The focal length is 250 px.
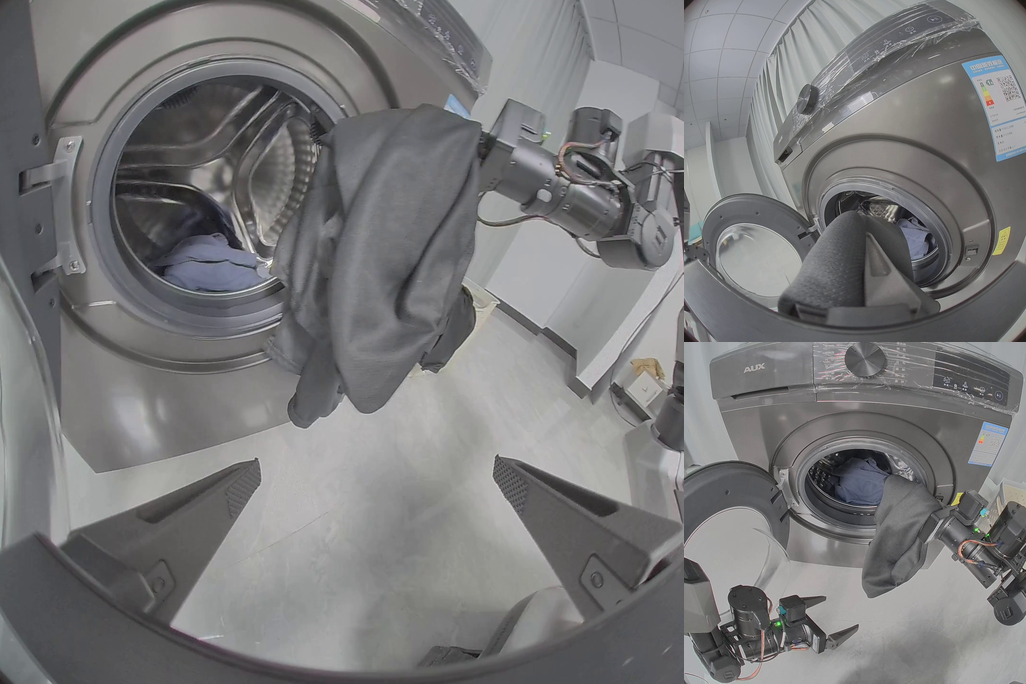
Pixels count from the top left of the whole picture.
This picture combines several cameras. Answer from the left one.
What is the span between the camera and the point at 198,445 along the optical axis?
1.452 ft

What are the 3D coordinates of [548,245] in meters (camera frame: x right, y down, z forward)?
(1.793, -0.859, 1.634)

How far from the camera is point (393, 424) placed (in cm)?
68.3

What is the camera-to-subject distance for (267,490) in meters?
0.448

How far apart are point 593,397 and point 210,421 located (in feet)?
7.173

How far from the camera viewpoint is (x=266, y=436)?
541 millimetres

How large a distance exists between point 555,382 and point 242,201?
6.177 feet

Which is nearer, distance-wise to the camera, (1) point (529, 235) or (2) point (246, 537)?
(2) point (246, 537)

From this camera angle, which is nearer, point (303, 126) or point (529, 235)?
point (303, 126)

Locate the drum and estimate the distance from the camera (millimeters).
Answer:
(200,183), 405 millimeters

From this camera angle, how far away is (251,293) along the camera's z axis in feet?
1.291

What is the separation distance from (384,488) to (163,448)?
46.5cm

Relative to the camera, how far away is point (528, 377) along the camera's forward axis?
119.2 centimetres

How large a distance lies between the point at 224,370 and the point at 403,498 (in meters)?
0.470

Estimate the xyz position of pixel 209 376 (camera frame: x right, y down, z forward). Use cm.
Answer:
(-20.3, 5.4, 36.1)

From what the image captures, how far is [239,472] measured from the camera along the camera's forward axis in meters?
0.088

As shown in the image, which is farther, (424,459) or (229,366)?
(424,459)

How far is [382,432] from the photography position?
2.125 ft
